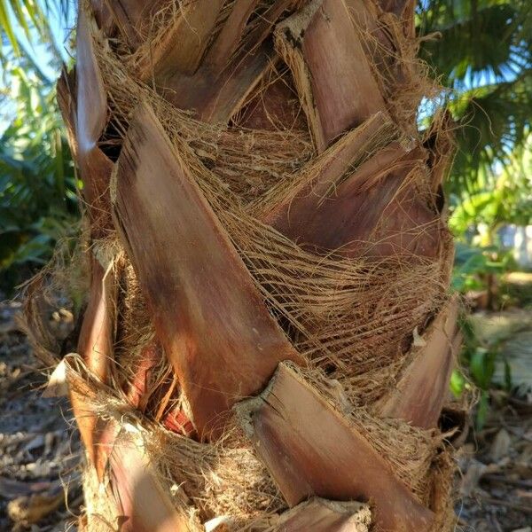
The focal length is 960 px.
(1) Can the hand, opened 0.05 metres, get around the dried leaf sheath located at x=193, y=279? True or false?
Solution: false
